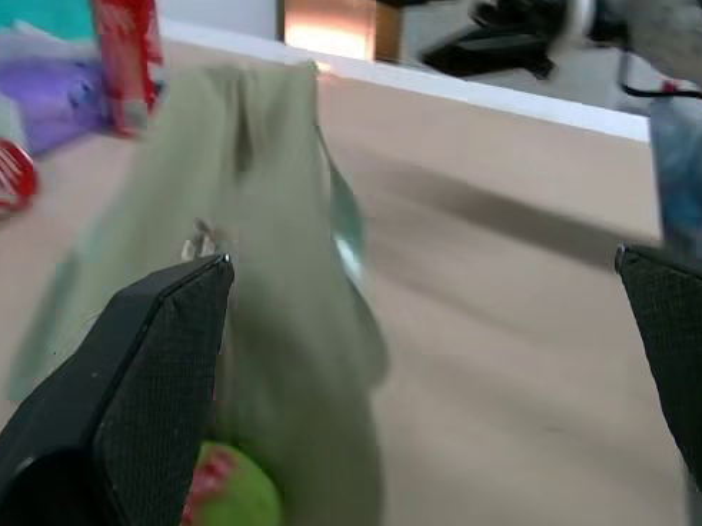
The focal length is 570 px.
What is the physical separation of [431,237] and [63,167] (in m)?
0.318

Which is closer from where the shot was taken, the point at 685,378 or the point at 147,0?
the point at 685,378

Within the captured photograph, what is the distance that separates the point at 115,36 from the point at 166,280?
1.564 feet

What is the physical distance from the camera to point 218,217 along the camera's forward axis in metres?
0.186

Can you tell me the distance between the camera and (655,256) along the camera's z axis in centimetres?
9.0

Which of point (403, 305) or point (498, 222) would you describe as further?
point (498, 222)

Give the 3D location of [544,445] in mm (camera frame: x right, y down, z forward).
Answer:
(100, 94, 288)

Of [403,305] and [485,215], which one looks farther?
[485,215]

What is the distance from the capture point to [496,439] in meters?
0.290

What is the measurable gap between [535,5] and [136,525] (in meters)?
0.346

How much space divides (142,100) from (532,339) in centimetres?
39.6

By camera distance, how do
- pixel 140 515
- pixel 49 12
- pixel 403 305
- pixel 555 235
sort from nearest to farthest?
pixel 140 515, pixel 403 305, pixel 555 235, pixel 49 12

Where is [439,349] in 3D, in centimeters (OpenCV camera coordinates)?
(5.4, 5.2, 34.0)

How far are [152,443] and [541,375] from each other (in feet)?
0.966

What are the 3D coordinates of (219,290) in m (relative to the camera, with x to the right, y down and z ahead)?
(-0.023, 0.005, 0.101)

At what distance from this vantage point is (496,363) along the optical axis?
0.333m

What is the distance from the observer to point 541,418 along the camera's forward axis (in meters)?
0.302

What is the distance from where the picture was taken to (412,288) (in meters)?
0.385

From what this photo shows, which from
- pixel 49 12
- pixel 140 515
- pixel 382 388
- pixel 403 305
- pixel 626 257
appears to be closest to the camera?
pixel 140 515

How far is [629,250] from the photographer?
9.9 cm

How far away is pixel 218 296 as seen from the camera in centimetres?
10.0

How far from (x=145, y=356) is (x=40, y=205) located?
431 mm

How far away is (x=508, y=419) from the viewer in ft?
0.986
